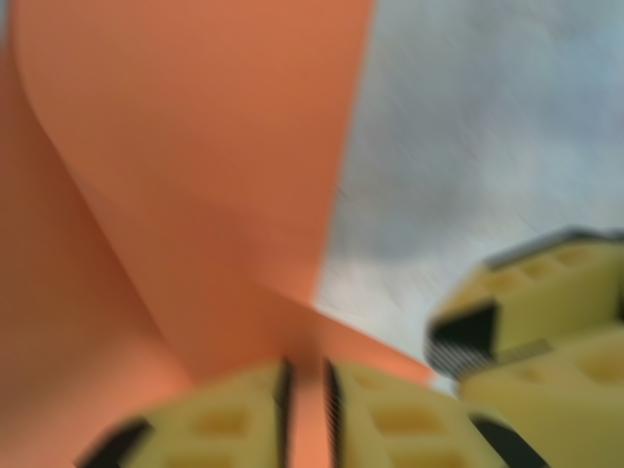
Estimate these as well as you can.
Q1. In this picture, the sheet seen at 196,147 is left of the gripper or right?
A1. Left.

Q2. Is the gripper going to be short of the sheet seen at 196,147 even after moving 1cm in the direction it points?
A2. Yes.

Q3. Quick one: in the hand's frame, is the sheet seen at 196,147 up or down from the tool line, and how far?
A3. 4.9cm up.

